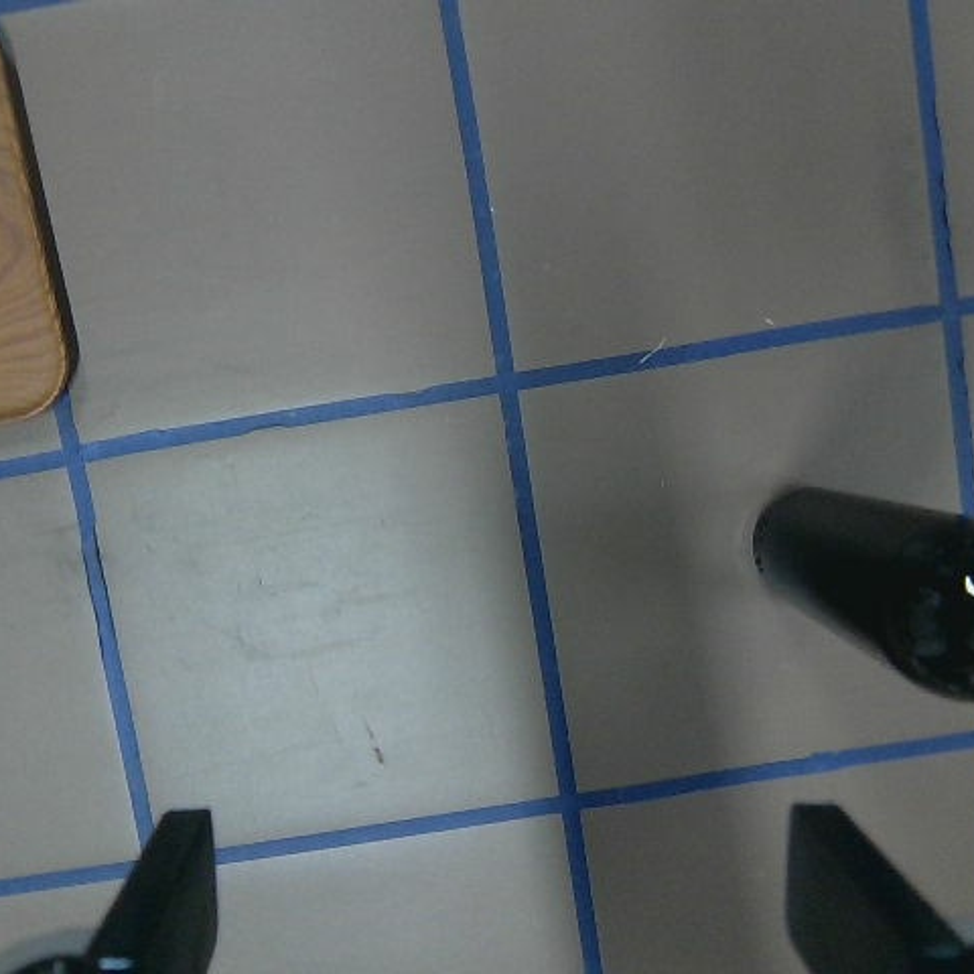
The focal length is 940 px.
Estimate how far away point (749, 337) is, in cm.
50.5
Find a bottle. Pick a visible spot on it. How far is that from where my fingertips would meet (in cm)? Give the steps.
Where the fingertips would meet: at (494, 827), depth: about 16.0 cm
Bottle: at (950, 597), depth: about 34.4 cm
Forward = object depth - fingertip depth = 34.4 - 16.0 = 18.4 cm
Right of the fingertips: about 18.1 cm
Down from the fingertips: about -1.7 cm
Straight-line distance = sqrt(forward^2 + right^2 + down^2) = sqrt(18.4^2 + 18.1^2 + (-1.7)^2) = 25.9 cm
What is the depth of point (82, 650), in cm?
52.4
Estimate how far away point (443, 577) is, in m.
0.519
